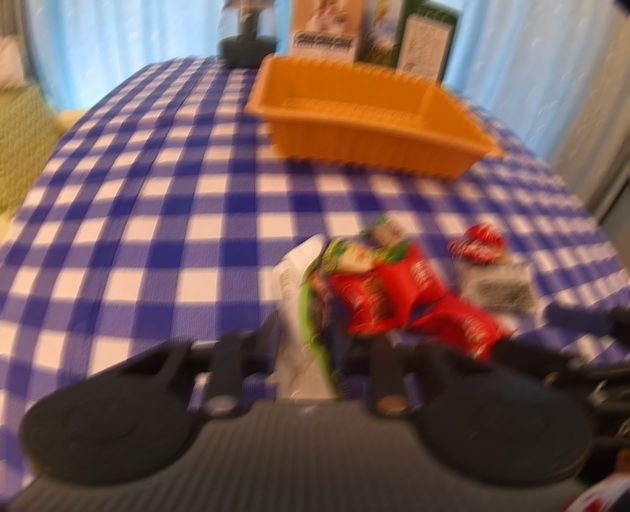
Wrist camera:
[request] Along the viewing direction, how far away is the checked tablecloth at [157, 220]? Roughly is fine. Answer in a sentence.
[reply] It's roughly 22 cm from the lens.
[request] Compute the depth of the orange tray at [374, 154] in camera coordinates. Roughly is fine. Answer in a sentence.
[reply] I'd say 28 cm.
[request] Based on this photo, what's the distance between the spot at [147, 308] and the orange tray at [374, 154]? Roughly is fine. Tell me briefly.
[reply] Straight line: 25 cm.
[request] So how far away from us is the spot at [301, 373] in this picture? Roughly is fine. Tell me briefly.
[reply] Close to 13 cm.
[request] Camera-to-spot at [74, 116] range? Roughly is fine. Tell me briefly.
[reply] Somewhere near 77 cm.
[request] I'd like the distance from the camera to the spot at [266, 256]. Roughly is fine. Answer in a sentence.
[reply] The depth is 21 cm.
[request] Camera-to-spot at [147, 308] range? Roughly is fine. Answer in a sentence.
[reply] Its depth is about 17 cm.
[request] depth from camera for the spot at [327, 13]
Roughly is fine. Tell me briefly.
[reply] Depth: 41 cm.
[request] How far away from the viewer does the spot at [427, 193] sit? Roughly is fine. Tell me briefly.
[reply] 29 cm or so.
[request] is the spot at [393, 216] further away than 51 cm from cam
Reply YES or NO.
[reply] NO
